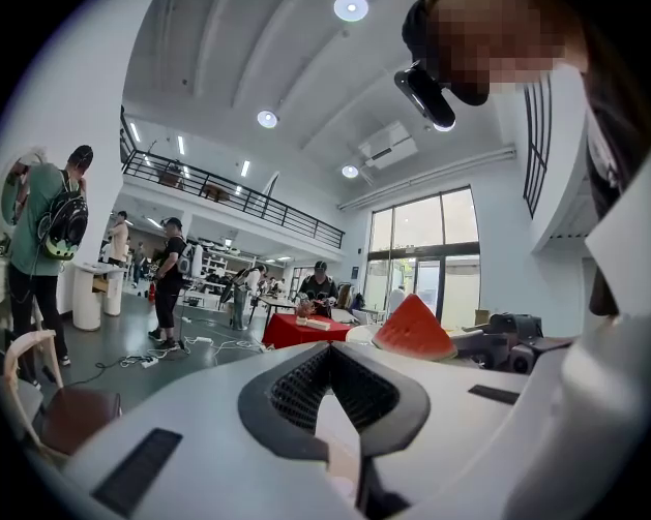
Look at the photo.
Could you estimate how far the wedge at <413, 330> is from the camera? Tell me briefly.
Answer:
0.13 meters, roughly.
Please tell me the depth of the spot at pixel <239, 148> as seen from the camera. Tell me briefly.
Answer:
It's 4.51 meters away.
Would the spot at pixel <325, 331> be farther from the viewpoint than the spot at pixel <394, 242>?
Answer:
Nope.
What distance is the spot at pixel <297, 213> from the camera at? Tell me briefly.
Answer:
Estimated at 5.60 meters.
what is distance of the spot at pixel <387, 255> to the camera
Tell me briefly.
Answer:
5.05 meters.
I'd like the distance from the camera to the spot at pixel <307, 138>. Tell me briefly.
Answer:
Somewhere near 4.85 meters.
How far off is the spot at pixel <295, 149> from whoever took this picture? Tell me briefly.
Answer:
Close to 5.42 meters.
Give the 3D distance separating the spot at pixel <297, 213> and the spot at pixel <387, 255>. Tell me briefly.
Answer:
Just about 3.52 meters.
